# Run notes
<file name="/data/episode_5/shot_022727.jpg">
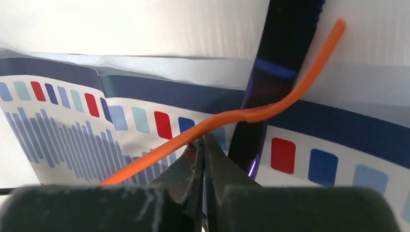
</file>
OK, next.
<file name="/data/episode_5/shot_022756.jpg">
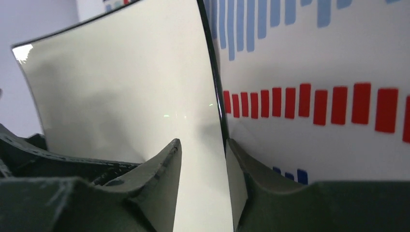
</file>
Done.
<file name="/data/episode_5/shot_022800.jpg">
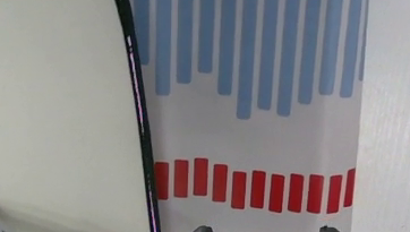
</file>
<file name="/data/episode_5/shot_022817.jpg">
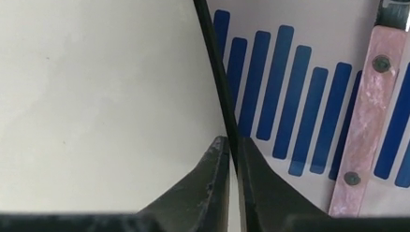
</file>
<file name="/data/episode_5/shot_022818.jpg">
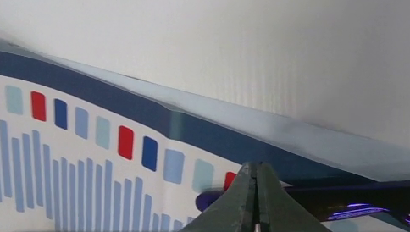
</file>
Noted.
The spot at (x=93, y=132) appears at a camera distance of 23cm.
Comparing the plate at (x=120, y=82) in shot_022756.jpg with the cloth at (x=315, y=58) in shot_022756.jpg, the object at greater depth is the plate.
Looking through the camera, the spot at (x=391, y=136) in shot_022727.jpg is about 9cm away.
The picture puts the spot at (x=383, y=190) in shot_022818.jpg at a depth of 14cm.
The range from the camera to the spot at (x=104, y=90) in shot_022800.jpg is 20cm.
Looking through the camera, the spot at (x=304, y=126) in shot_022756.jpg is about 11cm away.
